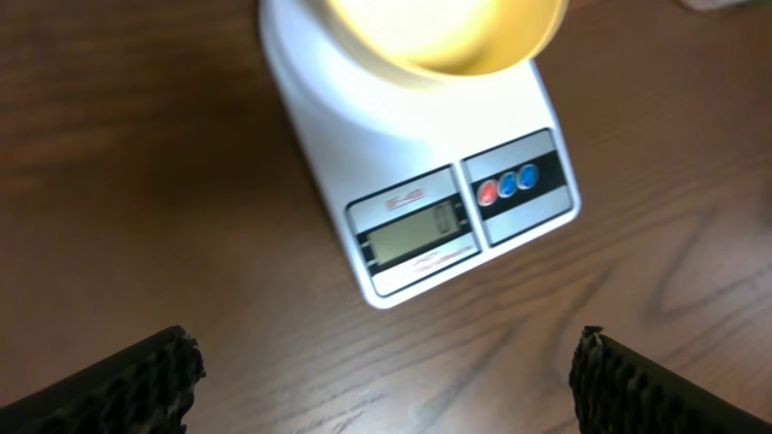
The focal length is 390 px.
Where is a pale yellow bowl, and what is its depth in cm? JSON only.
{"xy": [425, 40], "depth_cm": 20.9}
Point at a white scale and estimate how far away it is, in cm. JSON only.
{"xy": [440, 164], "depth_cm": 22.2}
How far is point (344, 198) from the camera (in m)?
0.207
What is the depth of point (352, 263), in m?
0.210
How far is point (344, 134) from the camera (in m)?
0.209
